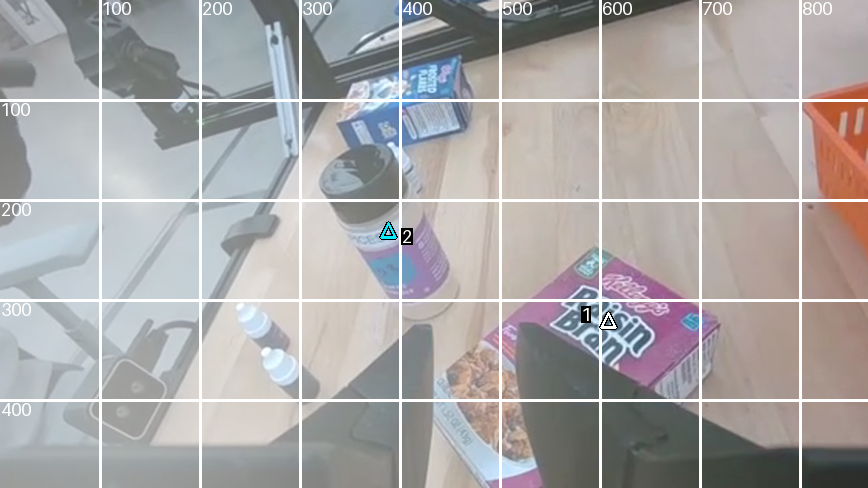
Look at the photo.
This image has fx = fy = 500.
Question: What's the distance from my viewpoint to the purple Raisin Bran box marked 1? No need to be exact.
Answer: 23 cm

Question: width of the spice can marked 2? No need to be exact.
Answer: 4 cm

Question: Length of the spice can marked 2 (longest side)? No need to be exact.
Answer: 12 cm

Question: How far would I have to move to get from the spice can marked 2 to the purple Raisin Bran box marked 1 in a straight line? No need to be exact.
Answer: 12 cm

